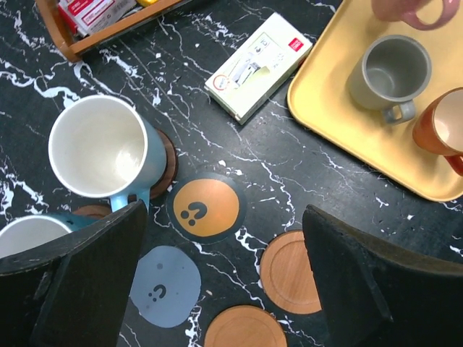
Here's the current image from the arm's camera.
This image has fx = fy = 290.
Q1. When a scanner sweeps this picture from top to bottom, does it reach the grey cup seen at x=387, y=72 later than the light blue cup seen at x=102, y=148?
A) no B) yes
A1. A

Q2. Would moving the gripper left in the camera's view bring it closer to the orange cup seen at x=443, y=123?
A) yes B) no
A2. B

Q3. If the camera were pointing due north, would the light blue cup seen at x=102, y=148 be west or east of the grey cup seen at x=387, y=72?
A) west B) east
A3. A

